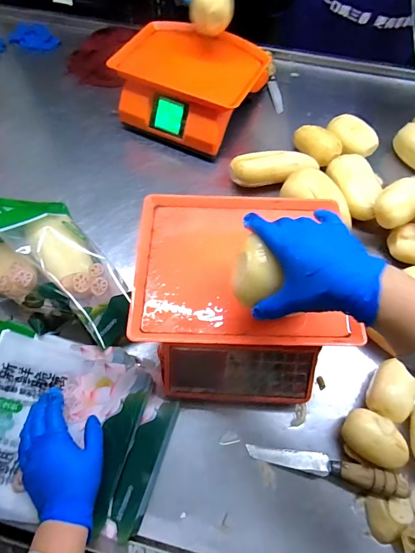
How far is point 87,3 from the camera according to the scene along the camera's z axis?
1210 mm

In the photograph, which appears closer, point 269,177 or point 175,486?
point 175,486

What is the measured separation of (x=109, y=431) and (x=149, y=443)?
6.4 cm

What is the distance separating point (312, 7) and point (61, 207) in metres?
0.865

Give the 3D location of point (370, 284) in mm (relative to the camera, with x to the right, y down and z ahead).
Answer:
(134, 6, 292)

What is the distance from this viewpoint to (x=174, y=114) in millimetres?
737

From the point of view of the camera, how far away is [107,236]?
2.217 feet

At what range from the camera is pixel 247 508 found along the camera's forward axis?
46.9 centimetres

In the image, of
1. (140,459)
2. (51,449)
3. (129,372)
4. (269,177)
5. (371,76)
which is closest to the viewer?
(51,449)

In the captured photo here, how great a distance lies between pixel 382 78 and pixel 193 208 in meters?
0.757

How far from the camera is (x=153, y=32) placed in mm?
772

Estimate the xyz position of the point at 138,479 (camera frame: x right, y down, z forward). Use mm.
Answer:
(-89, 263, 462)

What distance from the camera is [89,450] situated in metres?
0.443

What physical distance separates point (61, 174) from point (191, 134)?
0.290 metres

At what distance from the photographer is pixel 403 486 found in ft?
1.483

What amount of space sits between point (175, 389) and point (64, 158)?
57.4cm

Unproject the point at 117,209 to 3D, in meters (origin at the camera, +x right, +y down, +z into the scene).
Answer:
(-0.180, -0.134, 0.715)

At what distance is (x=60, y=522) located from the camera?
0.384 m

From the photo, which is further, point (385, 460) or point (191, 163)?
point (191, 163)

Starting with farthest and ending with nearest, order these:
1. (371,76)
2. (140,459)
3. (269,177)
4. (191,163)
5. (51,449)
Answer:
(371,76) > (191,163) > (269,177) > (140,459) > (51,449)

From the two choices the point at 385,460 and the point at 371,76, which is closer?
the point at 385,460

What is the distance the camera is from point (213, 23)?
65.2cm

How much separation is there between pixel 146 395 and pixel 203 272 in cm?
19.3
